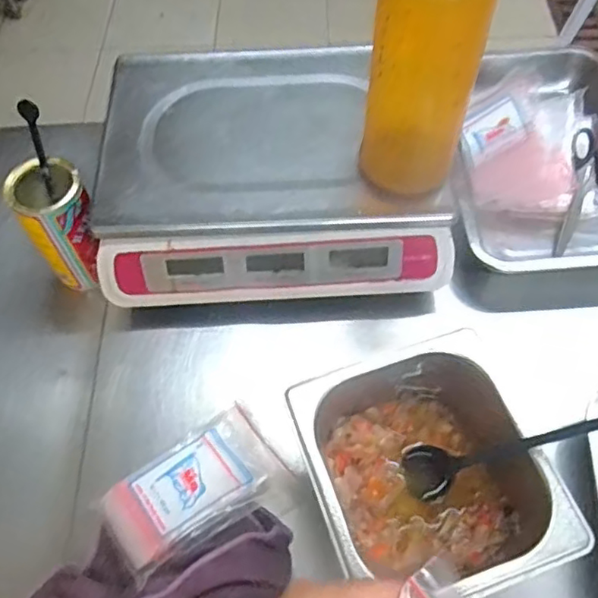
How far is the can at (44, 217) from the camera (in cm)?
63.2
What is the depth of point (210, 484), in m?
0.487
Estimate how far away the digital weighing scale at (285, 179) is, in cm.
61.0
